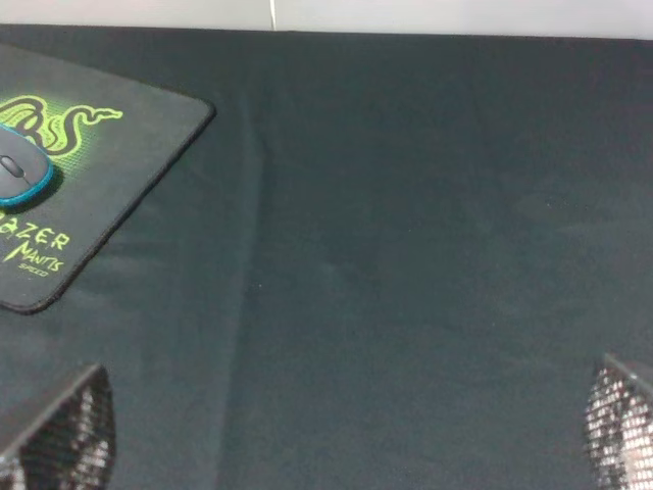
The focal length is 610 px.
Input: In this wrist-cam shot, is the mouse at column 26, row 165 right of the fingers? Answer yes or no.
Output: No
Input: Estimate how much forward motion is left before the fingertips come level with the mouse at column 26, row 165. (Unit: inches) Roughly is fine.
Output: Around 15 in
